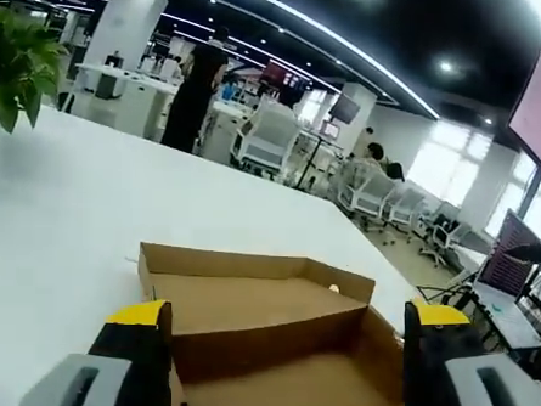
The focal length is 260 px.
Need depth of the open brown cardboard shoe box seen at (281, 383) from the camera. About 26 cm from the camera.
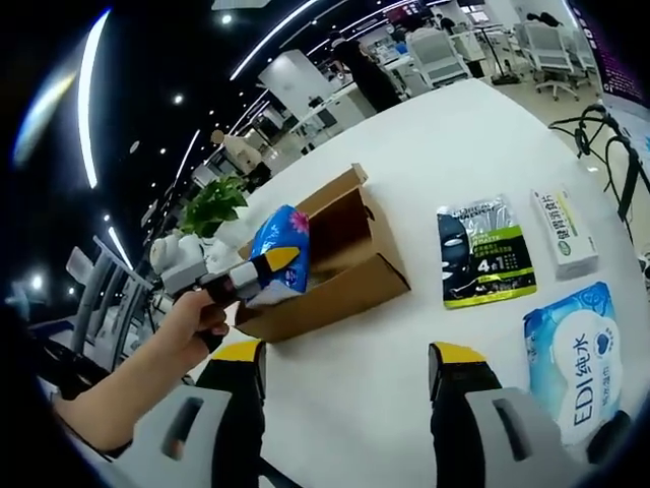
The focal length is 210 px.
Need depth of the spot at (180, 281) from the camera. About 20 cm from the camera.
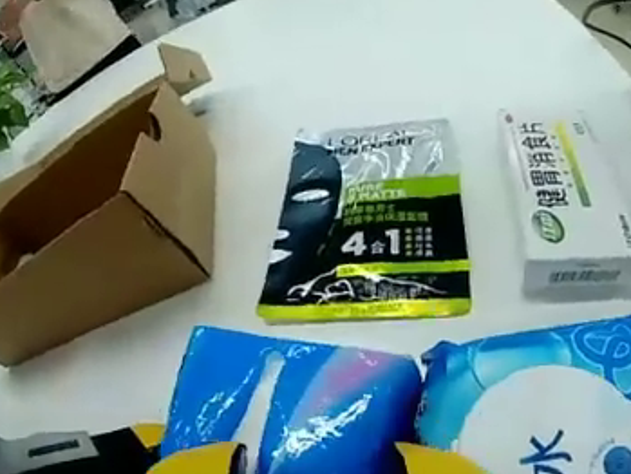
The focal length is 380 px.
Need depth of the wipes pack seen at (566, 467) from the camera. About 7 cm from the camera.
